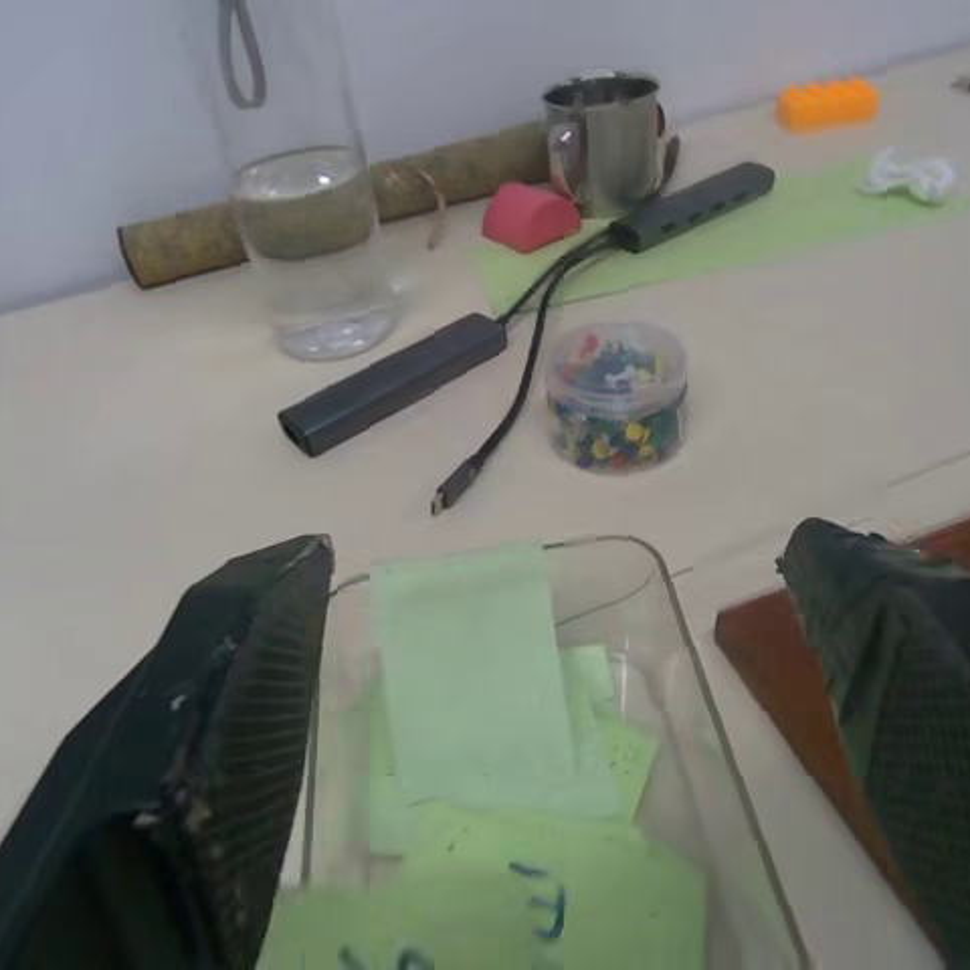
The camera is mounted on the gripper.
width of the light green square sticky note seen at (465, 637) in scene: 2.0 inches
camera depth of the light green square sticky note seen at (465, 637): 9.2 inches
